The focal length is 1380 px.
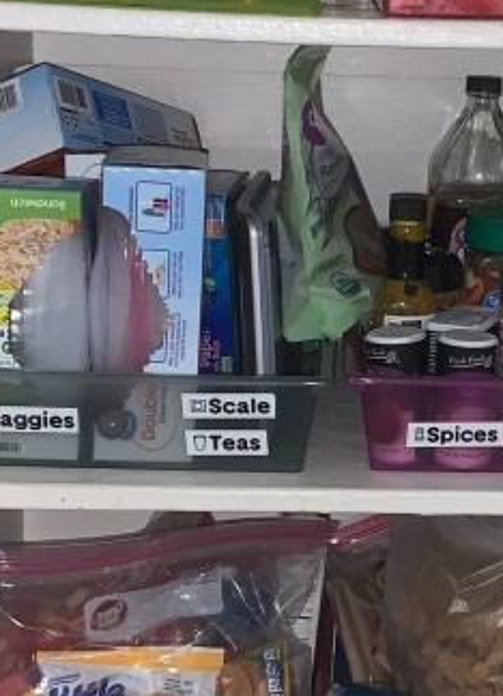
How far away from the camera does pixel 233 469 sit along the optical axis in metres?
1.06

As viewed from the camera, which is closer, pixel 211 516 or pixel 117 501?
pixel 117 501

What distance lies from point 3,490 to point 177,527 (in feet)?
0.91

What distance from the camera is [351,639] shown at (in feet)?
4.15

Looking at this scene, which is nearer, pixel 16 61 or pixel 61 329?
pixel 61 329

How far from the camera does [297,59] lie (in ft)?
3.81

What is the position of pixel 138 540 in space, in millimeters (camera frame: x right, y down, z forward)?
(-98, 167, 1232)

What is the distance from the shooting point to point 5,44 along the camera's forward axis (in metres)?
1.32

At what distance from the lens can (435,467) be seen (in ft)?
3.48

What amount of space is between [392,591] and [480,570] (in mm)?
90

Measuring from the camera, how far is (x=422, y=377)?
1.02 m

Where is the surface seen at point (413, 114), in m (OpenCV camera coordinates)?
(0.16, -0.23, 1.37)

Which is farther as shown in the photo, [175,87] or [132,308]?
[175,87]

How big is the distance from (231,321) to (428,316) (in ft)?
0.51

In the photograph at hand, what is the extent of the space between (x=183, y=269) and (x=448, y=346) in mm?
205

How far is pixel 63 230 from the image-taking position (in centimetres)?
101

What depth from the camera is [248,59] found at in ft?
4.47

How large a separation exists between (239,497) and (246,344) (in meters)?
0.12

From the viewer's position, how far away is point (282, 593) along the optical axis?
3.92 ft

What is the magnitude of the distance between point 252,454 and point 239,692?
211mm

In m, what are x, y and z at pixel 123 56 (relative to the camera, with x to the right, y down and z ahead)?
(-0.13, -0.29, 1.36)
